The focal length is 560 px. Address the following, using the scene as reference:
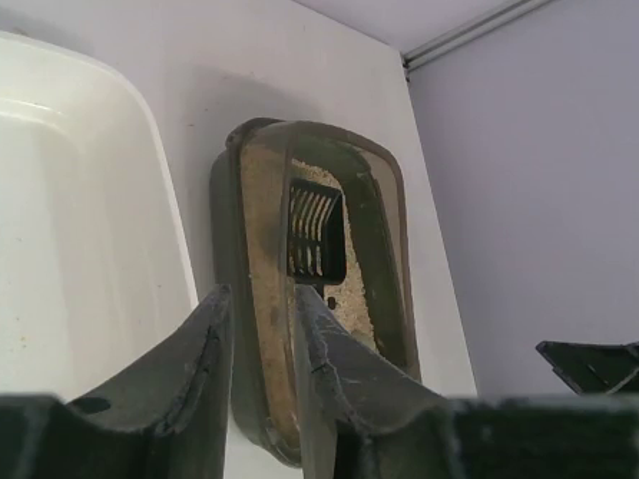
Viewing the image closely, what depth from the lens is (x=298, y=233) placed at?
0.63 meters

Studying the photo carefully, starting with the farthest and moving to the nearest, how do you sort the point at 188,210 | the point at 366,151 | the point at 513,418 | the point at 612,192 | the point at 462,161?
the point at 462,161 > the point at 612,192 > the point at 366,151 > the point at 188,210 > the point at 513,418

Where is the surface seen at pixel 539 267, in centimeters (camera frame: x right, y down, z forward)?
(36.9, 4.7, 97.6)

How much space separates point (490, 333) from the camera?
1026 millimetres

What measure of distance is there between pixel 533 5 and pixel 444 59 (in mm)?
176

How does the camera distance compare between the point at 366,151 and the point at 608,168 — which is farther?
the point at 608,168

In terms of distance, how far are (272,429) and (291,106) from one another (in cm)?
42.5

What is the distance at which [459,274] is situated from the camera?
1062mm

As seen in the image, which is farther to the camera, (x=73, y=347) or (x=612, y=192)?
(x=612, y=192)

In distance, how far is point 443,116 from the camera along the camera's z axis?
3.542ft

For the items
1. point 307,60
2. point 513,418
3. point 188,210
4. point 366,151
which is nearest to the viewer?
point 513,418

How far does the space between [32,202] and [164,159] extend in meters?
0.11

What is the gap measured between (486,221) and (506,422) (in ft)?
3.40

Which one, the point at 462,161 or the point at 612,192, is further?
the point at 462,161

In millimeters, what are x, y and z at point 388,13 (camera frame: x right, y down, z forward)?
(113, -373, 923)

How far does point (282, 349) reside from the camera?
50.0 centimetres

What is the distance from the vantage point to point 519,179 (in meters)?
0.99

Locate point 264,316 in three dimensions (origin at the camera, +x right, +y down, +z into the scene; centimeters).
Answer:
(-5.1, 6.9, 50.5)

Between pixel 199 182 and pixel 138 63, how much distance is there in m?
0.14

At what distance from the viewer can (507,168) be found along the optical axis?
1007mm

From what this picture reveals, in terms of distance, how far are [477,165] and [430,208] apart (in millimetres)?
141

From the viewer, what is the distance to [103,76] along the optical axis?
1.410ft

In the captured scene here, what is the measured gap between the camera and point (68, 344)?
42.6 cm
